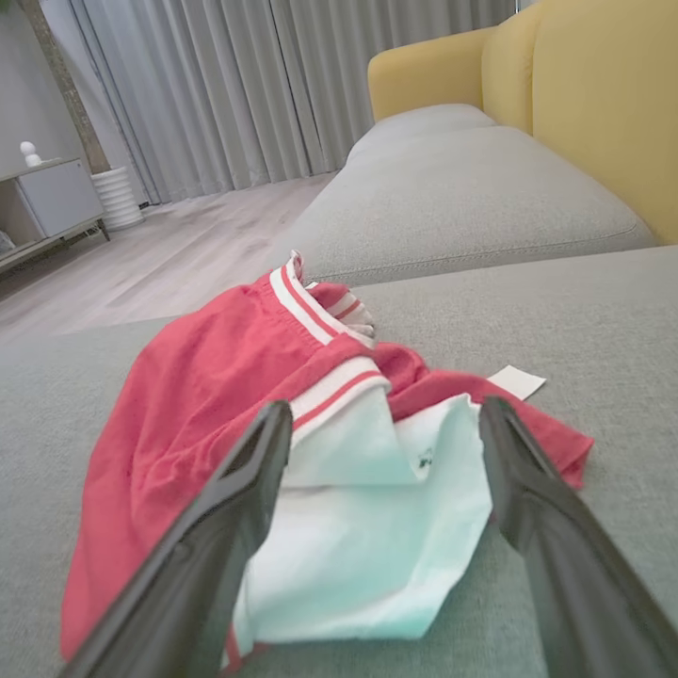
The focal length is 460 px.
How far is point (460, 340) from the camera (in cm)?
29.7
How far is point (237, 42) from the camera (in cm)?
309.9
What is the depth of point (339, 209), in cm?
76.0
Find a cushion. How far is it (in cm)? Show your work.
Location: (456, 201)
Edges: (296, 222), (595, 182)
Size in pixels = sqrt((595 - 296)^2 + (222 - 182)^2) = 302 px
True size: about 47.3 cm
Depth = focal length * true size / size in pixels = 460 * 47.3 / 302 = 72.0 cm
